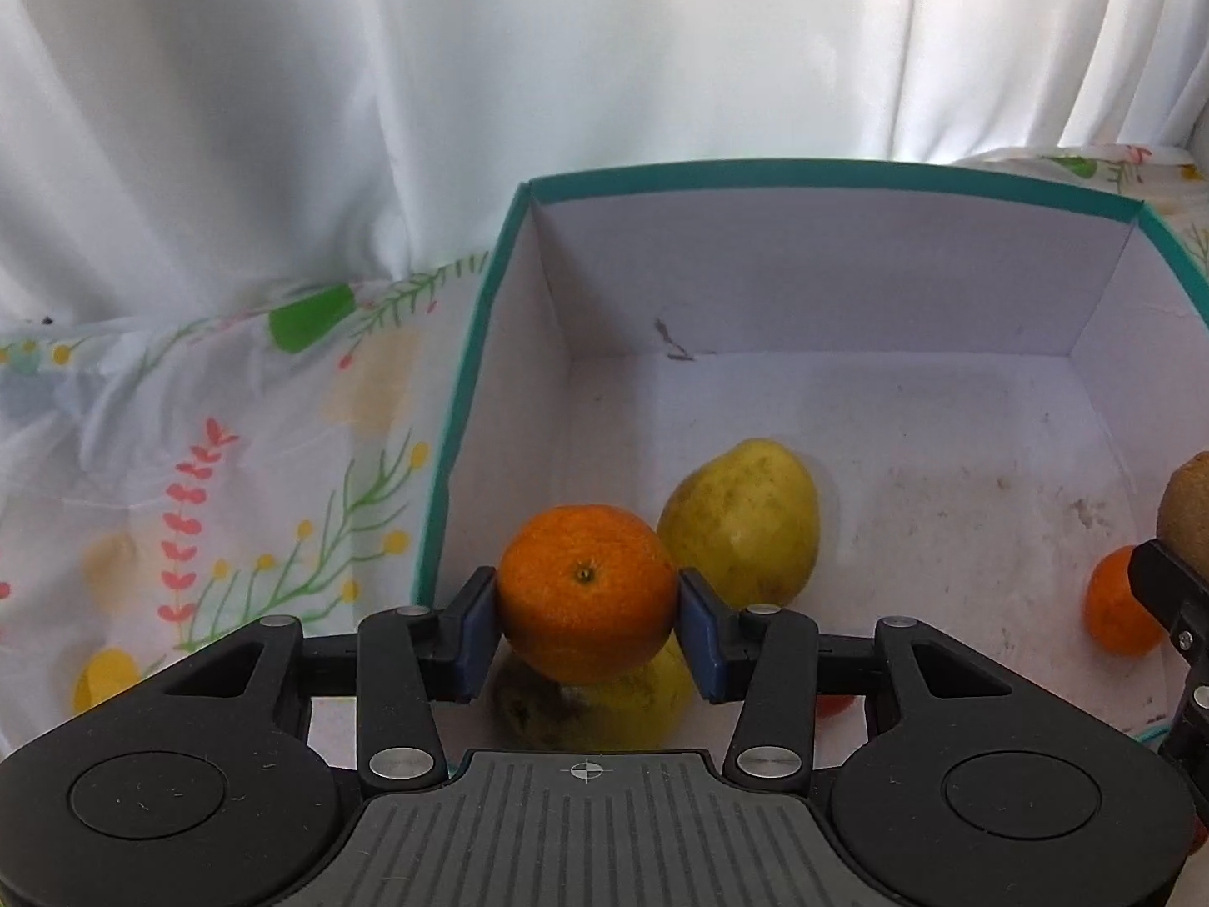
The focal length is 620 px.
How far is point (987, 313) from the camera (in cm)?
25.3
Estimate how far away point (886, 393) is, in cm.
27.3
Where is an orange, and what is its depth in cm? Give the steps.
Pixel: (584, 574)
Endpoints: (582, 505), (592, 683)
Size in pixels = √((592 − 582)² + (683 − 505)²) = 178 px
Physical size ≈ 4.0 cm
Depth = focal length × physical size / size in pixels = 620 × 4.0 / 178 = 13.9 cm
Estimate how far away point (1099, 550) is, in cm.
20.5
